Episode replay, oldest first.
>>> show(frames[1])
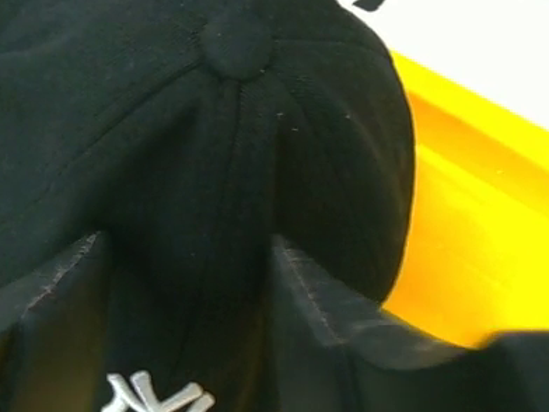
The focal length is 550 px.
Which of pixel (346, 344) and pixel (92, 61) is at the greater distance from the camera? pixel (92, 61)
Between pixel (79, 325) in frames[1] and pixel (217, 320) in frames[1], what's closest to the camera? pixel (79, 325) in frames[1]
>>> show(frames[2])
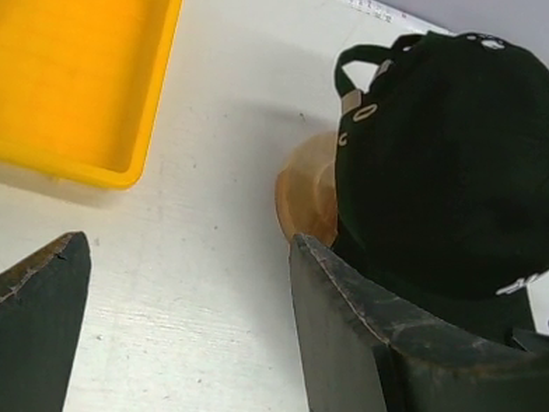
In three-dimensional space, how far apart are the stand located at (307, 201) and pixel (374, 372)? 0.478 m
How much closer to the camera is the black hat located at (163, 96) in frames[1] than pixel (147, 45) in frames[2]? 0.394 m
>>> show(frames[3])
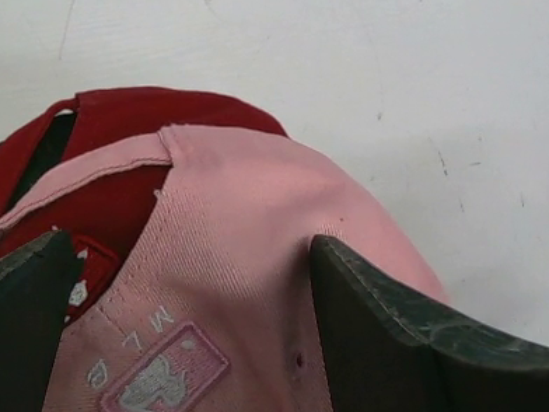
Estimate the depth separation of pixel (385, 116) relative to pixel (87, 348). 0.319 m
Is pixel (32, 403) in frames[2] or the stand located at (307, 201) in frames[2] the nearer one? pixel (32, 403) in frames[2]
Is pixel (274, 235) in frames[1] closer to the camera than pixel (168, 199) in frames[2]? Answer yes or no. yes
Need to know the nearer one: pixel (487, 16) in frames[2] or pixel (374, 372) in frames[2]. pixel (374, 372) in frames[2]
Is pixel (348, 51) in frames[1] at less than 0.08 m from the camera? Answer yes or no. no
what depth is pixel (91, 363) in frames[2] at 0.441 m
